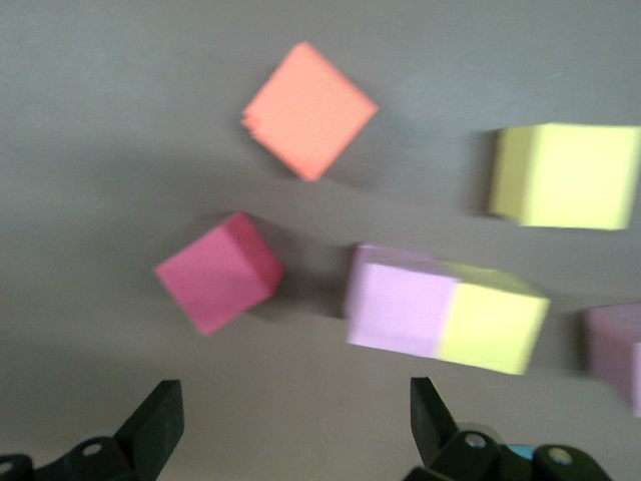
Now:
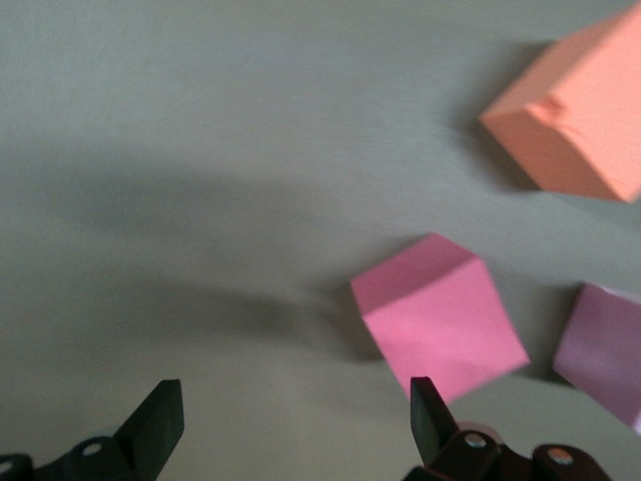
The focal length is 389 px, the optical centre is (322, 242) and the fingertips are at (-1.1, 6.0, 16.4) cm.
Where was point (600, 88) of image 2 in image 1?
[279, 106]
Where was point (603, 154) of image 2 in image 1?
[291, 150]
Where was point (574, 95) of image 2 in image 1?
[263, 112]
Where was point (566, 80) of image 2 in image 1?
[255, 103]
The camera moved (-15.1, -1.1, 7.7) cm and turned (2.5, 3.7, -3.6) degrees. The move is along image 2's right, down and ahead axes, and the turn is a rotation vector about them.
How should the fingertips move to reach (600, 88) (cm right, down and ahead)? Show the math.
In image 1: (279, 106)
Lens distortion: small
Without the rotation = (279, 106) rotated by (-2.5, -3.7, 3.6) degrees = (262, 121)
Shift in x = 262 - 600 = -338 px
Pixels from centre = 262 - 322 = -60 px
Depth = (focal length × move right - pixels from centre × move ahead) / shift = (389 × (-15.1) - (-60) × 7.7) / (-338) = (-5873.9 - (-462)) / (-338) = -5411.9 / (-338) = 16.0 cm
Right of the camera ≈ 11.6 cm
Down from the camera ≈ -6.4 cm
From the fingertips = (right, down, depth) - fingertips = (11.6, -6.4, 16.0) - (-1.1, 6.0, 16.4) = (12.7, -12.4, -0.4) cm
If I closed now, would that point be between the fingertips? no
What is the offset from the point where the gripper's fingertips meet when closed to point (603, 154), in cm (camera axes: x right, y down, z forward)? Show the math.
In image 1: (291, 150)
Lens distortion: small
Without the rotation = (291, 150) rotated by (-2.5, -3.7, 3.6) degrees = (271, 165)
Shift in x = 271 - 603 = -332 px
Pixels from centre = 271 - 322 = -51 px
Depth = (focal length × move right - pixels from centre × move ahead) / shift = (389 × (-15.1) - (-51) × 7.7) / (-332) = (-5873.9 - (-392.7)) / (-332) = -5481.2 / (-332) = 16.5 cm
Right of the camera ≈ 12.1 cm
Down from the camera ≈ -3.8 cm
From the fingertips = (right, down, depth) - fingertips = (12.1, -3.8, 16.5) - (-1.1, 6.0, 16.4) = (13.2, -9.8, 0.1) cm
If I closed now, would that point be between the fingertips? no
